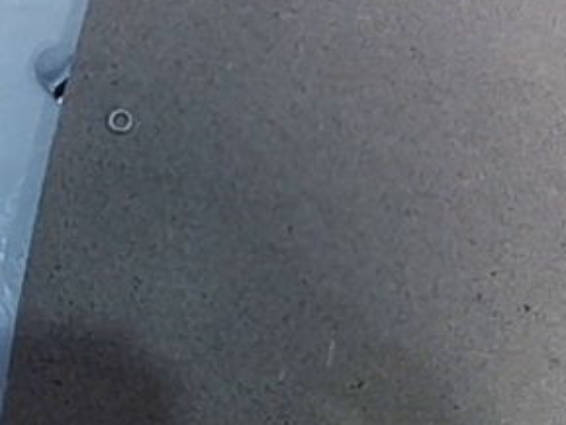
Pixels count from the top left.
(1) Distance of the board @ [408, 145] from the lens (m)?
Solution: Estimated at 0.125 meters.
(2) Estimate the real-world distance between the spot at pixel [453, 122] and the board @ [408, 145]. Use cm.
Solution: About 1.1 centimeters.
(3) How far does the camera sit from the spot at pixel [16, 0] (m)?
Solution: The depth is 0.115 meters.
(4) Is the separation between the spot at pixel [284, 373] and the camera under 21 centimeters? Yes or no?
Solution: Yes.
